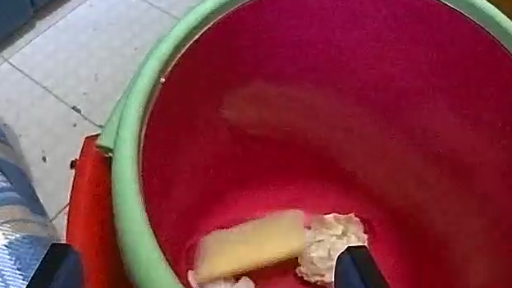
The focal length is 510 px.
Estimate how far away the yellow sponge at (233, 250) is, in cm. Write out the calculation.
Physical size ≈ 9.5 cm
Edges: (194, 263), (304, 229)
Apparent size = √((304 - 194)² + (263 - 229)²) = 115 px
Distance = focal length × physical size / apparent size = 510 × 9.5 / 115 = 42.1 cm
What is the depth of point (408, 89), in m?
0.325
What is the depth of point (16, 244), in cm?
13.7
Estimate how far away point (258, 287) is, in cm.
40.5
